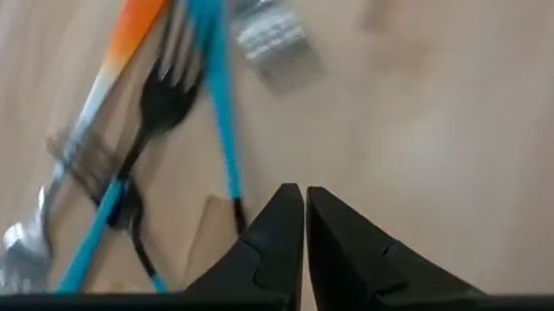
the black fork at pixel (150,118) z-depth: 20.5 cm
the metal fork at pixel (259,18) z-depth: 20.3 cm
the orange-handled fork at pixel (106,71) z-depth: 20.7 cm
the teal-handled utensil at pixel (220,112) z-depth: 20.5 cm
